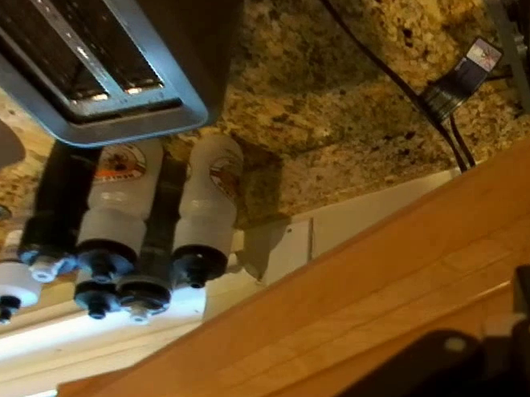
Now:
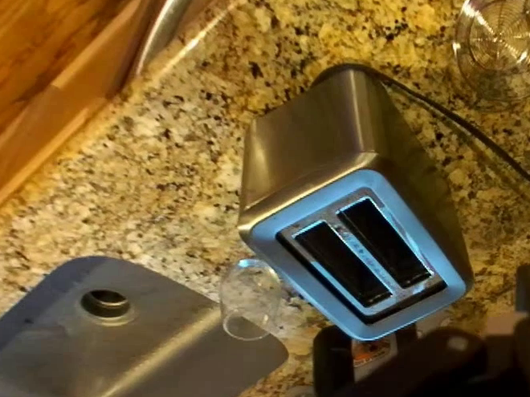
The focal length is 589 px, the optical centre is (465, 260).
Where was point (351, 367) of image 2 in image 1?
[89, 184]
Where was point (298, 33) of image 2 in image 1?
out of view
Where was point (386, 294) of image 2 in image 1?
[100, 93]
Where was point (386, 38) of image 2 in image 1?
out of view
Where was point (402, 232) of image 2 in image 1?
[111, 8]
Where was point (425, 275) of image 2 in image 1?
[154, 83]
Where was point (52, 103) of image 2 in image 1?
out of view
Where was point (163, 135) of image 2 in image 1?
out of view
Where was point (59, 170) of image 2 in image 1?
out of view
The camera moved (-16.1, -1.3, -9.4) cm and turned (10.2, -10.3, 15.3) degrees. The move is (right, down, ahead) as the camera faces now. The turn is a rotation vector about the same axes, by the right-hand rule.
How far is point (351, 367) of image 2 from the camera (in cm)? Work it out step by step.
Match in image 1: (89, 184)
Lens distortion: small
With the camera's turn undone = (89, 184) rotated by (-10.2, 10.3, -15.3) degrees = (229, 370)
Disparity in x = 229 - 351 = -122 px
Pixels from centre = 229 - 465 = -236 px
Depth = (focal length × move right - pixels from centre × move ahead) / disparity = (589 × (-16.1) - (-236) × (-9.4)) / (-122) = (-9482.9 - 2218.4) / (-122) = -11701.3 / (-122) = 95.9 cm
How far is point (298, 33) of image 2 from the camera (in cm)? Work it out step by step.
Match in image 1: out of view, so can't triangulate
Estimated depth ≈ 66.9 cm
